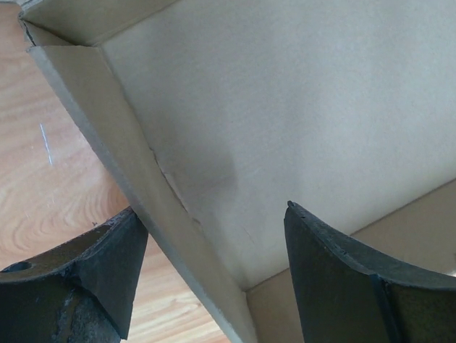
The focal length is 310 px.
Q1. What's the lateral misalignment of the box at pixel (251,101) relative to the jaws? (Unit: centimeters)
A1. right by 1.9 cm

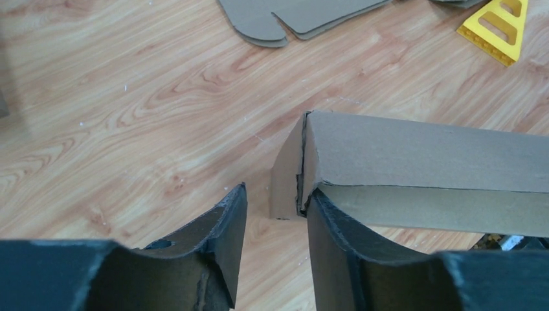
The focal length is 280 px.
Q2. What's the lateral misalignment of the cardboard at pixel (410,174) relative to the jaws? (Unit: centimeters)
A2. right by 6.7 cm

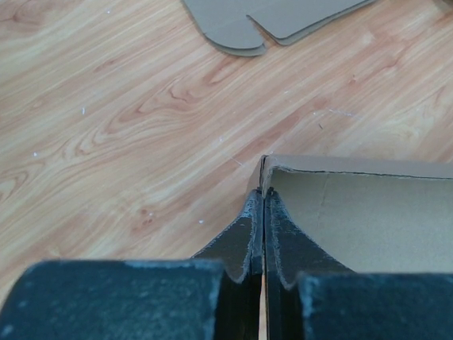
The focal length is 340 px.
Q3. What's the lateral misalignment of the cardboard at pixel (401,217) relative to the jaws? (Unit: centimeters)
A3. right by 7.3 cm

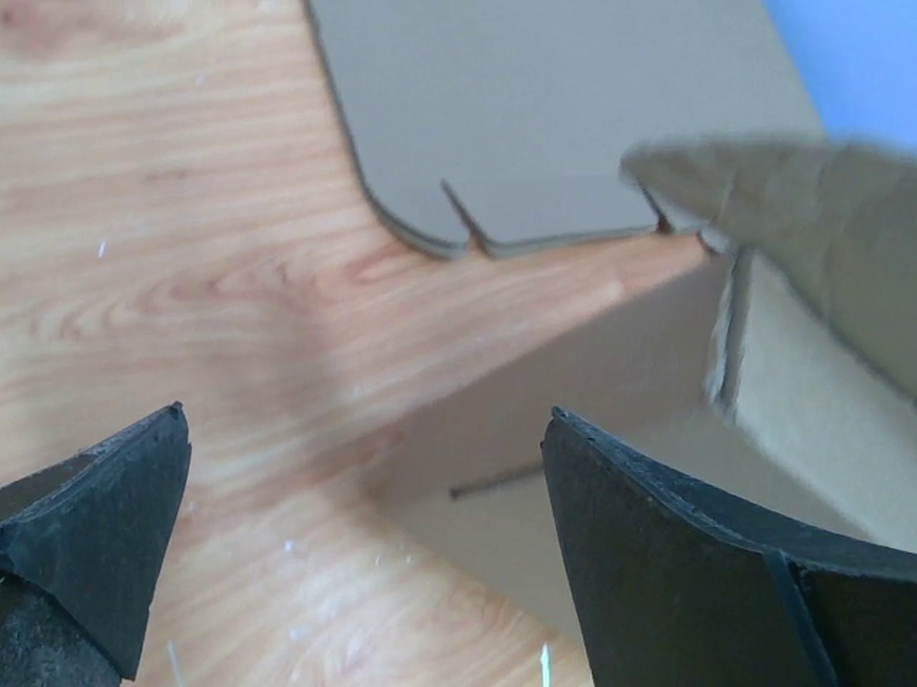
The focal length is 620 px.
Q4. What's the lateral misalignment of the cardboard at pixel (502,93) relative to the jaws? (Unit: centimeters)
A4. right by 9.7 cm

